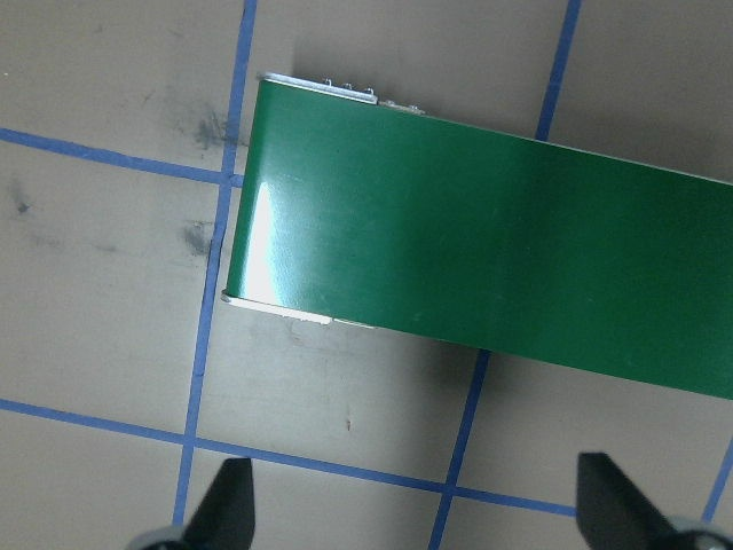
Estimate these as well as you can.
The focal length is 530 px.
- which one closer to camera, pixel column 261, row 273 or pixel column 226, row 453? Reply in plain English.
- Looks like pixel column 261, row 273.
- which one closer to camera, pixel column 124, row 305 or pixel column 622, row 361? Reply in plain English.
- Looks like pixel column 622, row 361.
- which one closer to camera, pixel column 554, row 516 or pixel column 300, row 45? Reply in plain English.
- Looks like pixel column 300, row 45.
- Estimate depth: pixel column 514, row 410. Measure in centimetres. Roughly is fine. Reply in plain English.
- About 47cm from the camera.
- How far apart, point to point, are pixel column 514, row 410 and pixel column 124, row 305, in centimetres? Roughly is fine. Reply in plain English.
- About 35cm.
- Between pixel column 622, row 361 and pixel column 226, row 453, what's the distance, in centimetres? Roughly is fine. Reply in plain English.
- roughly 35cm
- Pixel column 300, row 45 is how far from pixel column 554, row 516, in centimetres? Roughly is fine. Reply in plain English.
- 47cm
